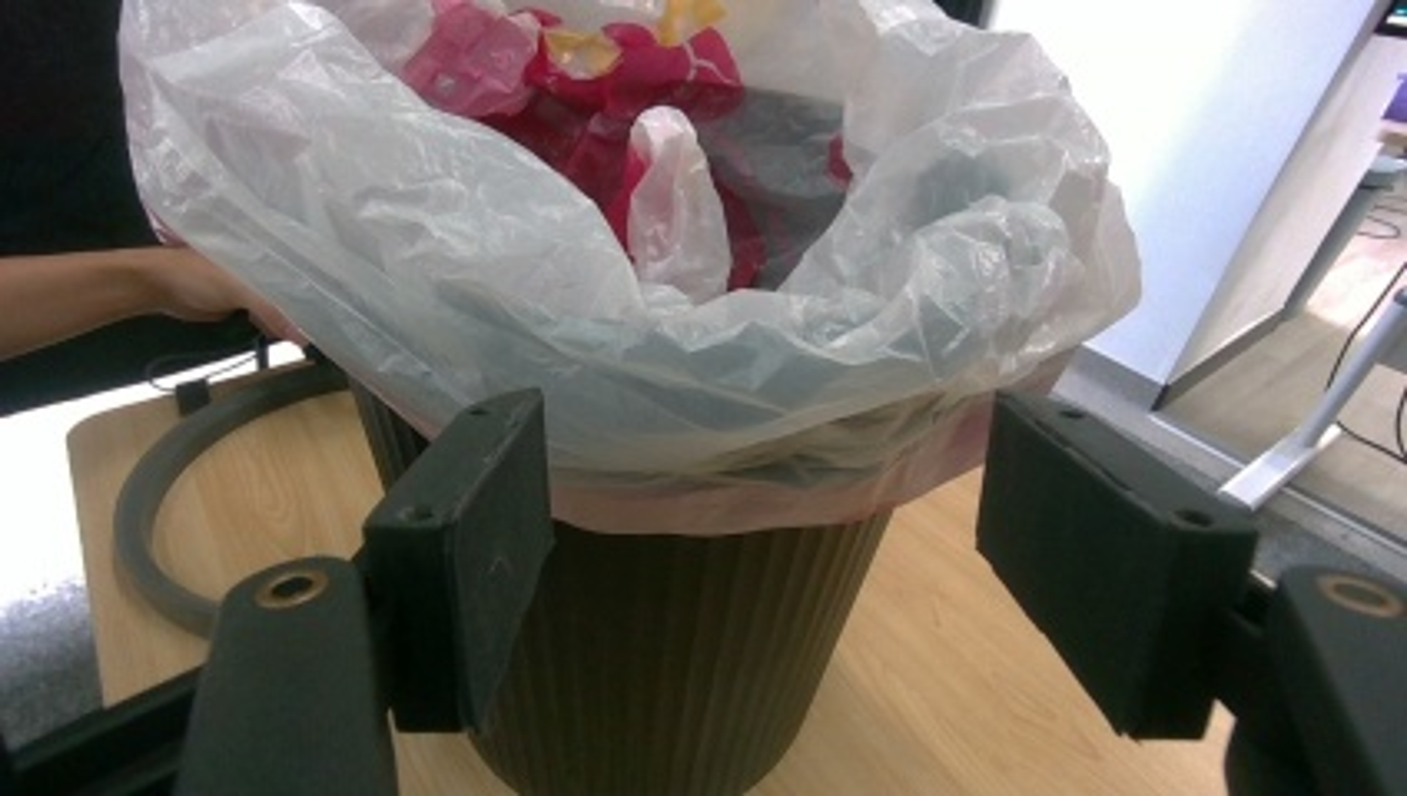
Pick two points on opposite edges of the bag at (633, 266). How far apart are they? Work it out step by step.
Physical span ≈ 24.2 cm
Edge pixels: (227, 266), (1136, 266)
Apparent span = 1136 - 227 = 909 px
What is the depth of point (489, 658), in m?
0.077
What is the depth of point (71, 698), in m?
0.997
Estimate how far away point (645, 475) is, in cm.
16.7
